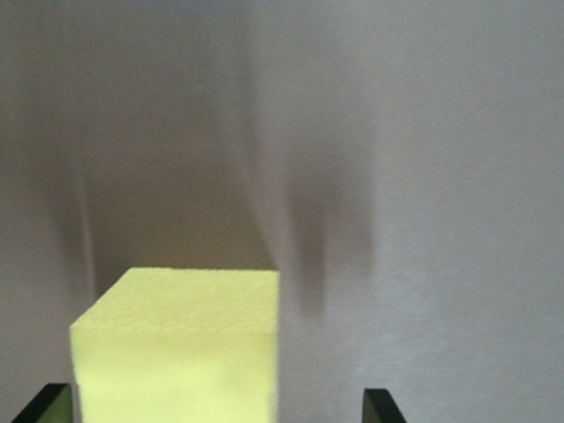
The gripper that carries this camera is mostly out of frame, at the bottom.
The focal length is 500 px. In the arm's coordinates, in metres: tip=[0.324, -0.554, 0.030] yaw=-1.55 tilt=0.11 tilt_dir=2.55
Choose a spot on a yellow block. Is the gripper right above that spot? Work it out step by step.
Yellow block: at (178, 405)
Spot straight below the gripper: (218, 413)
Gap right in the image ≈ -0.008 m
Gap up in the image ≈ 0.017 m
Image right, in the arm's axes = (cos(yaw), sin(yaw)) = (cos(-1.55), sin(-1.55)) = (0.021, -1.000)
Image up, in the arm's axes = (-sin(yaw), cos(yaw)) = (1.000, 0.021)
Move = gap right · image right + gap up · image up = -0.008 · (0.021, -1.000) + 0.017 · (1.000, 0.021) = (0.017, 0.008) m
New position = tip + move = (0.324, -0.554) + (0.017, 0.008) = (0.341, -0.546) m
Distance to move = √(0.017² + 0.008²) = 0.019 m
Lined up (within 0.02 m)? 0.019 < 0.02, so yes
